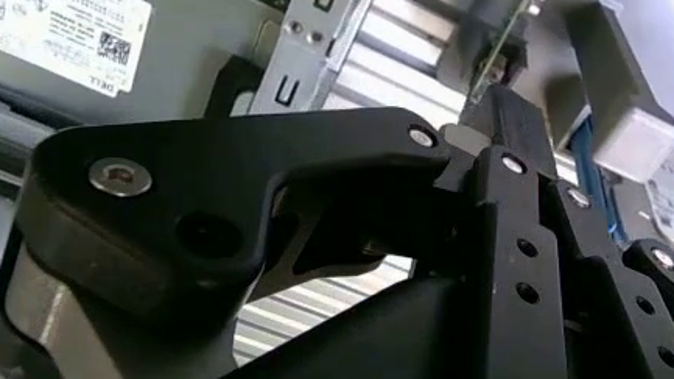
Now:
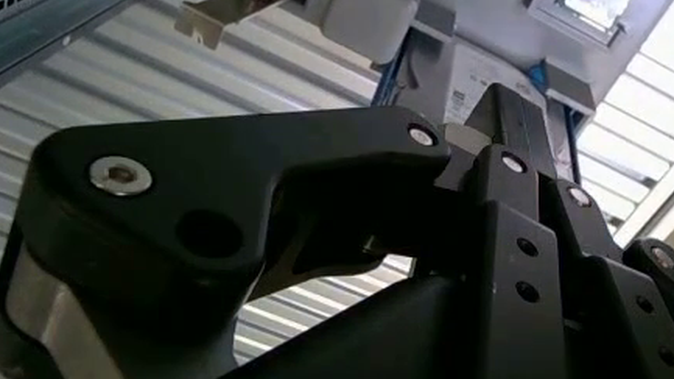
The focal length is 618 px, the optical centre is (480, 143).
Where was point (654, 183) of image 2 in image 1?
out of view
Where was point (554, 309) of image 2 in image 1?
on the gripper
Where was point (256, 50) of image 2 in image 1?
hidden
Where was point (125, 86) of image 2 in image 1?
hidden
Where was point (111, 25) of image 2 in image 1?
hidden
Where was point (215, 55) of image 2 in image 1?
hidden
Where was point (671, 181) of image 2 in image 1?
out of view
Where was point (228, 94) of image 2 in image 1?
hidden
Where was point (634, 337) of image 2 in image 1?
on the gripper
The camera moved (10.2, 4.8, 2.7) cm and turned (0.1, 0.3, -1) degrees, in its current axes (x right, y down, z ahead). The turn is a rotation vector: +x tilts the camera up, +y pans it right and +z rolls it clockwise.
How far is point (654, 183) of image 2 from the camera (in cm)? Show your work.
Same point in image 1: out of view, so can't triangulate
Depth by eye ≈ 42.7 cm
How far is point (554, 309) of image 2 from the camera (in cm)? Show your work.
Same point in image 1: it moves with the camera, so can't triangulate
Depth by eye ≈ 8.1 cm
